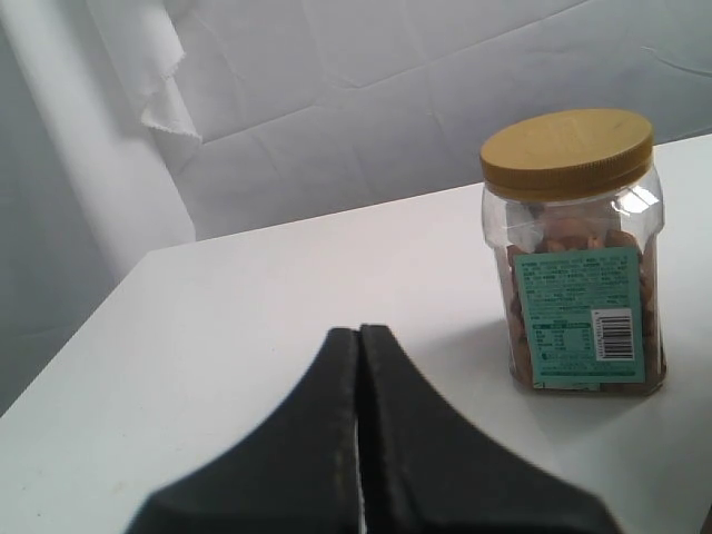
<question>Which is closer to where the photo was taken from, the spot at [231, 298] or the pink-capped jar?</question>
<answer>not in frame</answer>
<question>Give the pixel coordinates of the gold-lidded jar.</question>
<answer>[577, 256]</answer>
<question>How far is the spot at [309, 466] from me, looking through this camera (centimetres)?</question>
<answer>6.4</answer>
